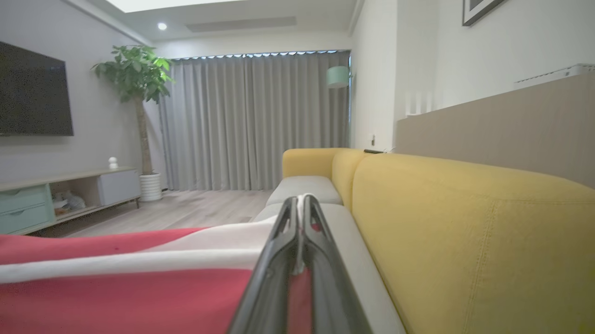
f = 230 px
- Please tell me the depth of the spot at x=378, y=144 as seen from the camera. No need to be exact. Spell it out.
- One hundred ninety-two centimetres.
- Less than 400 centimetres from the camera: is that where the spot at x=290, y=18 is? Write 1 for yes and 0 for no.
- 1
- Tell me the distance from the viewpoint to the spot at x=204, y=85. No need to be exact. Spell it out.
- Three hundred forty-one centimetres.
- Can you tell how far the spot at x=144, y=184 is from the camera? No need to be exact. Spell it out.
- Two hundred eighty-seven centimetres.
